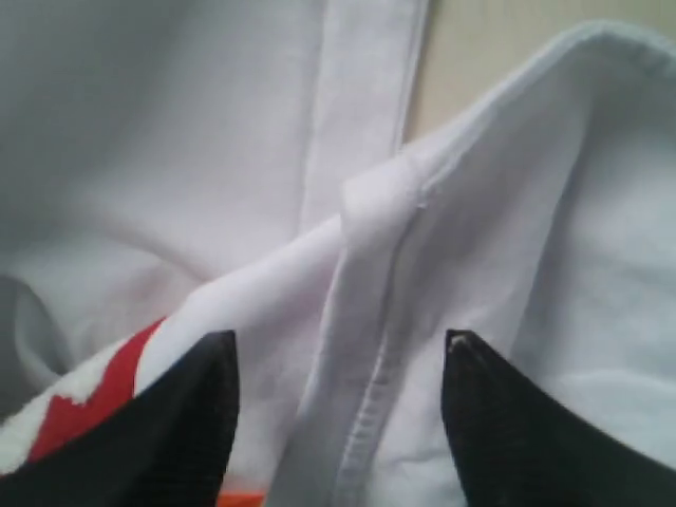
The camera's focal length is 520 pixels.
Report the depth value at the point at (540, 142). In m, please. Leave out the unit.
0.131
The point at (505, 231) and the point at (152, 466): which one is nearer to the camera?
point at (152, 466)
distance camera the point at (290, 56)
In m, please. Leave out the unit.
0.145
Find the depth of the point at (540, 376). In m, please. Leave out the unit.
0.151
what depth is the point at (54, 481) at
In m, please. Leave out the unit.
0.063
